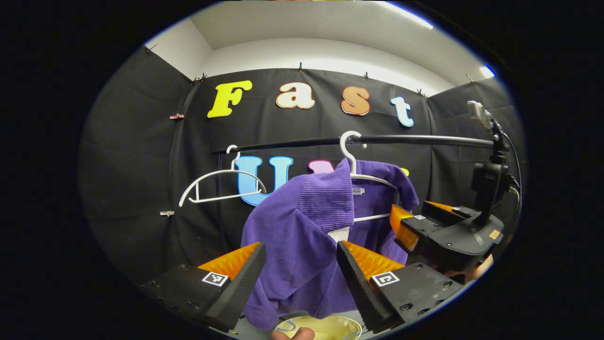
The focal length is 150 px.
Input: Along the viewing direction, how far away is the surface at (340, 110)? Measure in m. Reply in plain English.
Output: Close to 0.823 m.
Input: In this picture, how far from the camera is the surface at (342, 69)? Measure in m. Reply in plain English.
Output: The surface at (342, 69) sits about 0.873 m away.
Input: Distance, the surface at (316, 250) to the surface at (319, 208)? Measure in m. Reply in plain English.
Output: ~0.086 m
